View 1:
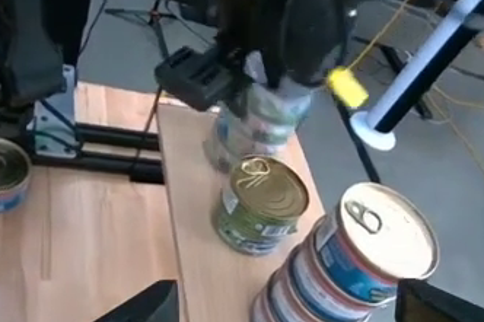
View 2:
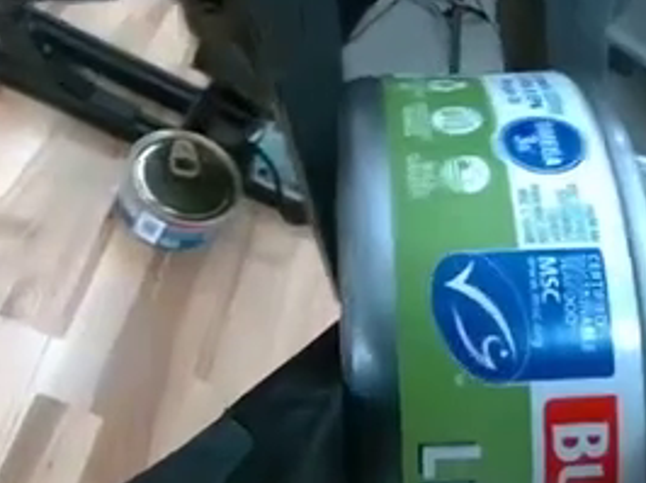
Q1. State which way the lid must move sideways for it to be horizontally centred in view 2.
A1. right

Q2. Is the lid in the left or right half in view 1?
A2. right

